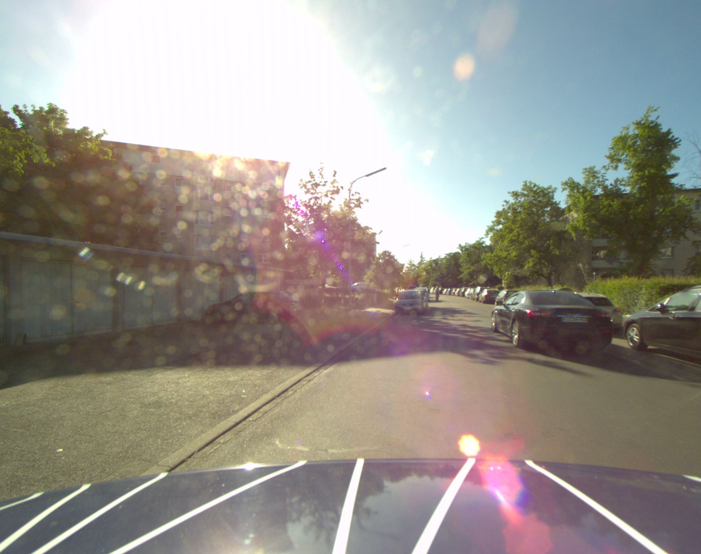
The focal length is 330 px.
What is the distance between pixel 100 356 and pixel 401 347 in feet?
25.4

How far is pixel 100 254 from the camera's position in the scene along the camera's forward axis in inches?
394

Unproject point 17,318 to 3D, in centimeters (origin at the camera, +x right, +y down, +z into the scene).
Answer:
(-838, 107, 850)

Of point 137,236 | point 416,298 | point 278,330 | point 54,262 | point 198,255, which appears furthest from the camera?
point 198,255

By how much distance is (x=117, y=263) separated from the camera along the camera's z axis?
1119 centimetres

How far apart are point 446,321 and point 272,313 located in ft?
26.6

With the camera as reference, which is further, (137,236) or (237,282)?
(137,236)

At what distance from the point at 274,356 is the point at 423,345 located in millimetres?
4227

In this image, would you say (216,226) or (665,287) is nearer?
(665,287)

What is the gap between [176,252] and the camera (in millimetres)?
36214

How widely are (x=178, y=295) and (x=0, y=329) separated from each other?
5766 mm

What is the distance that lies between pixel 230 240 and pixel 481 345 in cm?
3396

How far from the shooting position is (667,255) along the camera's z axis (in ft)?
129

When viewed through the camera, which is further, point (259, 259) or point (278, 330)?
point (259, 259)

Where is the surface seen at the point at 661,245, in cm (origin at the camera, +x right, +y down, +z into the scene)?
(3144, -308, 3228)

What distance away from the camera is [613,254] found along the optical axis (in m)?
33.9

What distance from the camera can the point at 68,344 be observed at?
9.57 m

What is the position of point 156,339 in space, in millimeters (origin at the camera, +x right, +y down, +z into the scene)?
(-6197, 2044, 10606)

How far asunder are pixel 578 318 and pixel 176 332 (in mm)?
12434

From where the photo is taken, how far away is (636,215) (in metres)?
32.0

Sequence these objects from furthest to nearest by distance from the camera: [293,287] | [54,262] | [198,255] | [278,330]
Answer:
[293,287]
[198,255]
[278,330]
[54,262]

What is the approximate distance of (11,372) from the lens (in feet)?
22.2

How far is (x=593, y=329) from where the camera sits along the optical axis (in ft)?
18.8
